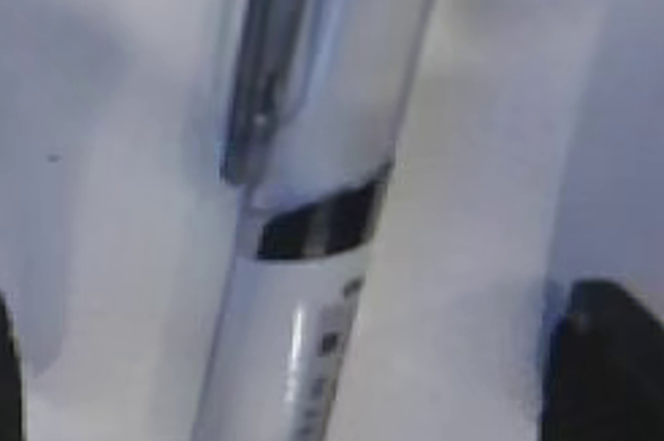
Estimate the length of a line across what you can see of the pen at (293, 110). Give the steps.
Real size ~ 1.4 cm
Endpoints: (232, 95), (395, 136)
Size in the image = sqrt((395 - 232)**2 + (136 - 95)**2) = 168 px
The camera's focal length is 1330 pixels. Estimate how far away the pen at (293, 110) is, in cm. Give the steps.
Depth = focal length * real size / size in the image = 1330 * 1.4 / 168 = 11.1 cm
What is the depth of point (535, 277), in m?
0.122
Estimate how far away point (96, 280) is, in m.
0.127
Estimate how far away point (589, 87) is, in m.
0.116
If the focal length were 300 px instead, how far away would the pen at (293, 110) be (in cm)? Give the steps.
Depth = focal length * real size / size in the image = 300 * 1.4 / 168 = 2.5 cm
